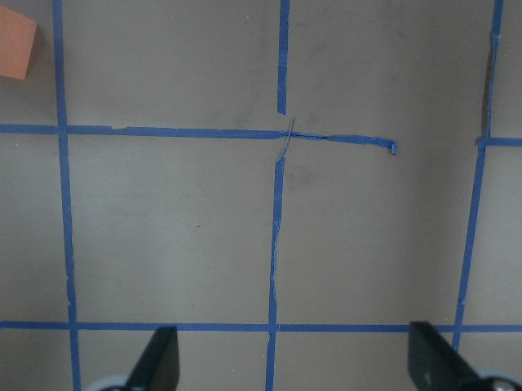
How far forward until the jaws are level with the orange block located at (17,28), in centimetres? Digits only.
23.6
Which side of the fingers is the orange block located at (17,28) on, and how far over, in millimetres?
259 to the left
